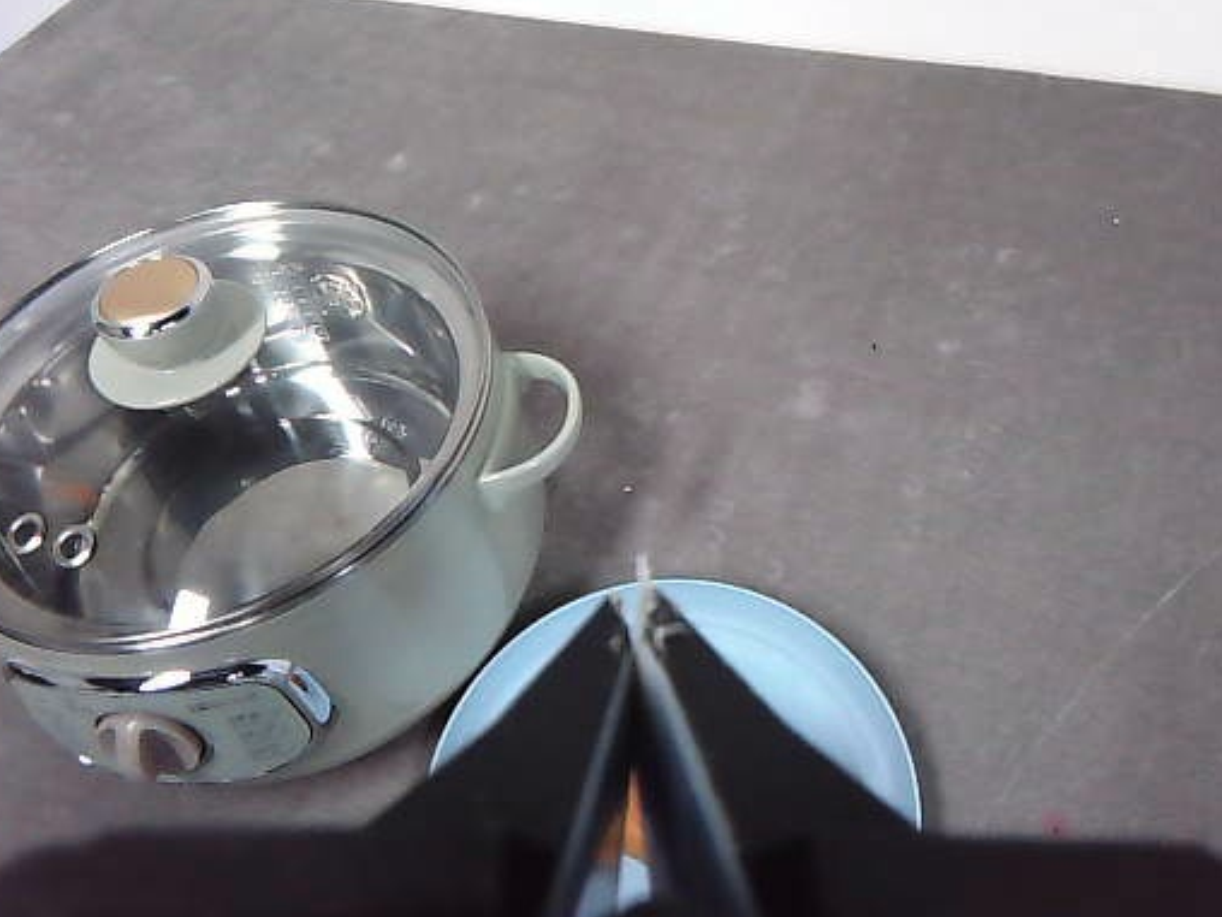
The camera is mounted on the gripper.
Measure the width of the steamer at (333,636) from the image. (in mm)
228
Which is the far one, the steamer at (333,636) or the plate at (811,682)?
plate
